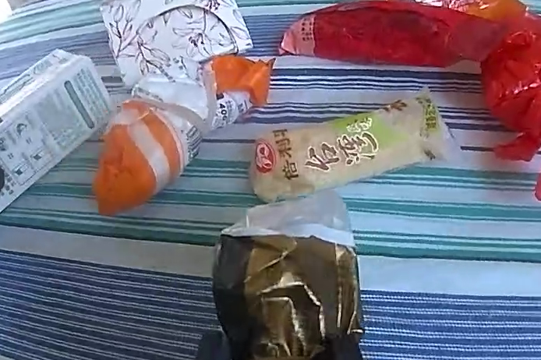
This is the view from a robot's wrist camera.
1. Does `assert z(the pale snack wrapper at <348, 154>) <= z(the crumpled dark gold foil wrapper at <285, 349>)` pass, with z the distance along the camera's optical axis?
No.
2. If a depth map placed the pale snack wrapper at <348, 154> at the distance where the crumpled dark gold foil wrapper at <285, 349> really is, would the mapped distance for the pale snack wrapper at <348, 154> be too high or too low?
Too low.
